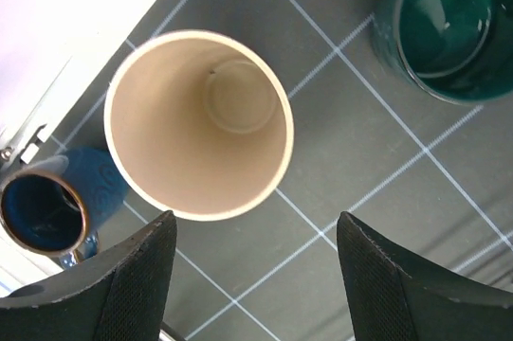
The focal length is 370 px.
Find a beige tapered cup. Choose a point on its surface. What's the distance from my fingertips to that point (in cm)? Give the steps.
Where the fingertips would meet: pixel (256, 221), depth ≈ 14.9 cm
Beige tapered cup: pixel (198, 121), depth ≈ 27.3 cm
Forward = object depth - fingertip depth = 27.3 - 14.9 = 12.4 cm
Right of the fingertips ≈ -4.5 cm
Down from the fingertips ≈ -5.8 cm
Total distance = sqrt(forward^2 + right^2 + down^2) = sqrt(12.4^2 + (-4.5)^2 + (-5.8)^2) = 14.4 cm
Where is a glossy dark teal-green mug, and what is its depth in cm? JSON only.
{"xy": [464, 17], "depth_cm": 25.2}
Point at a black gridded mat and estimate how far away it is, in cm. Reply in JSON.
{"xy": [358, 135], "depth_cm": 28.8}
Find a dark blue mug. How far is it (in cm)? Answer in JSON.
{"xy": [48, 211], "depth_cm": 28.0}
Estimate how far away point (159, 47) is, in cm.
16.2
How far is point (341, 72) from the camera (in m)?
0.274
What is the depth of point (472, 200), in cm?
29.5
